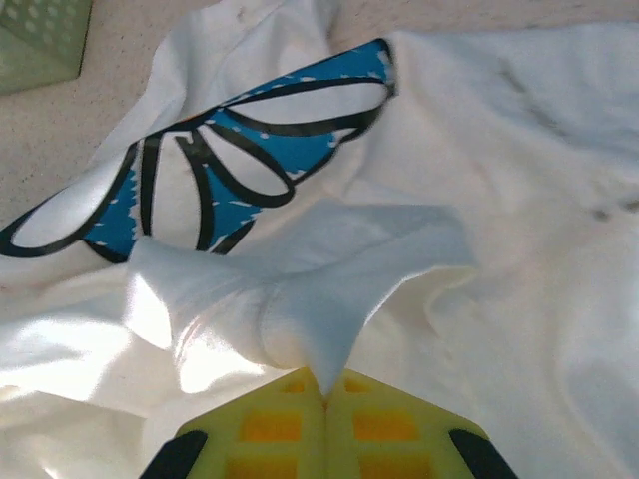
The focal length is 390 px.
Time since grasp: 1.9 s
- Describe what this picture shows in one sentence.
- A yellow gripper pinches a fold of white fabric with a blue and black printed design, lying on a speckled surface near the corner of a pale green perforated container.
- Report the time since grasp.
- 1.9 s
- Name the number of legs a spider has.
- Eight legs
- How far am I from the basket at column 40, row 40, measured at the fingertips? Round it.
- 42 cm
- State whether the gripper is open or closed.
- The gripper is closed on a fold of the fabric.
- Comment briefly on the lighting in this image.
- Bright, with overexposed patches at lower left
